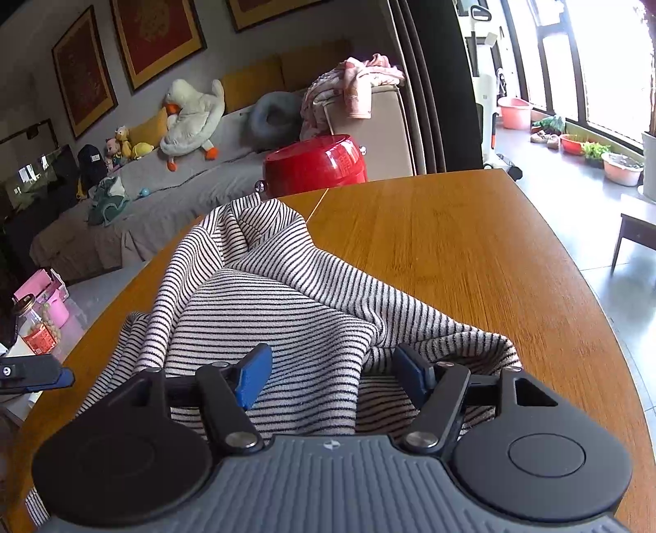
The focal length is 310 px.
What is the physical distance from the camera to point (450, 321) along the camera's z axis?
156 mm

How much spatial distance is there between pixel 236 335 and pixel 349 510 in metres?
0.149

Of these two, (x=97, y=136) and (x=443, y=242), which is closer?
(x=443, y=242)

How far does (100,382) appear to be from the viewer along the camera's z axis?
0.638 feet

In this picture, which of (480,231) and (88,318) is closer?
(480,231)

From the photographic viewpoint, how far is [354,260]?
27.4 centimetres

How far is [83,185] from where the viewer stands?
1.850 metres

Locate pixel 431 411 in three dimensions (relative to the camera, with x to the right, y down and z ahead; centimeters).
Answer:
(2.4, 3.3, 6.7)

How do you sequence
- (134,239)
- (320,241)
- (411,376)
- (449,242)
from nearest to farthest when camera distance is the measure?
(411,376)
(449,242)
(320,241)
(134,239)

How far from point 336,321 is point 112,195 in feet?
7.305

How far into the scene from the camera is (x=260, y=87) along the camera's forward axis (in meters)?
1.446

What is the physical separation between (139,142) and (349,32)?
5.145ft

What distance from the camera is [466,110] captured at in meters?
1.175

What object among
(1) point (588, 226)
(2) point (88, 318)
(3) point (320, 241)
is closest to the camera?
(3) point (320, 241)

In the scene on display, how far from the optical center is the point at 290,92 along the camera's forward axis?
4.324 feet

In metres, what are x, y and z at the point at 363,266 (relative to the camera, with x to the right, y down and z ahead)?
(0.027, -0.011, 0.264)

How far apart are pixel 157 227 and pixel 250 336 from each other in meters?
1.270

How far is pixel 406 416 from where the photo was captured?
0.121 m

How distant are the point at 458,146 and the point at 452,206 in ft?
3.924

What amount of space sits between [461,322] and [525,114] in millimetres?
3574

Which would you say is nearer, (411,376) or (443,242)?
(411,376)

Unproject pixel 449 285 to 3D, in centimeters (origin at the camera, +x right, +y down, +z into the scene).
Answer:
(8.7, 0.5, 21.4)

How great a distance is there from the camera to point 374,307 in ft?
0.577
